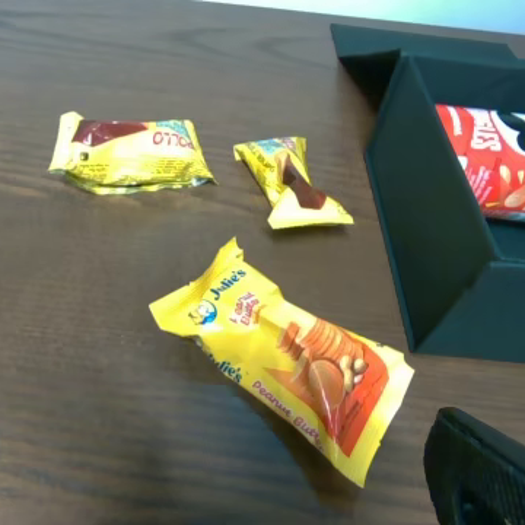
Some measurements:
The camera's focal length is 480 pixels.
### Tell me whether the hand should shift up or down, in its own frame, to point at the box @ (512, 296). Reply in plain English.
You'd move down.

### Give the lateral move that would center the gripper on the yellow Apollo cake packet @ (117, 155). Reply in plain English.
0.056 m left, more or less.

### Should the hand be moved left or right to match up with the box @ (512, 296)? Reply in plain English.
Going by the photo, right.

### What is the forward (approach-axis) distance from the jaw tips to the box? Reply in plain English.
Approximately 0.110 m.

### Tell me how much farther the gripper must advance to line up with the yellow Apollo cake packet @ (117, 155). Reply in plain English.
I'd say 0.227 m.

